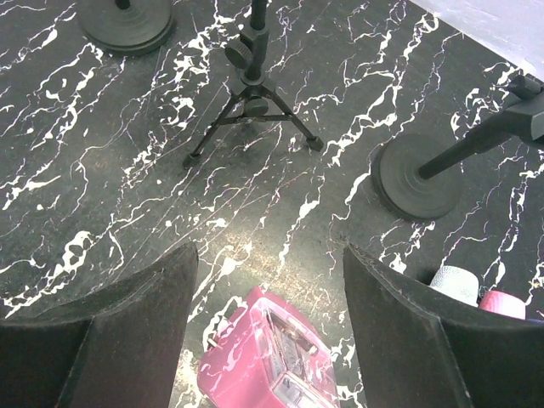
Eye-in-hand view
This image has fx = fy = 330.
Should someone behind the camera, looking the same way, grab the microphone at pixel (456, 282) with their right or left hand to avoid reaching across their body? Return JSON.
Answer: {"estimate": "right"}
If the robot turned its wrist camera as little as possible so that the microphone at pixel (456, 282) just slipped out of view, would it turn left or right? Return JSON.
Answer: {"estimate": "left"}
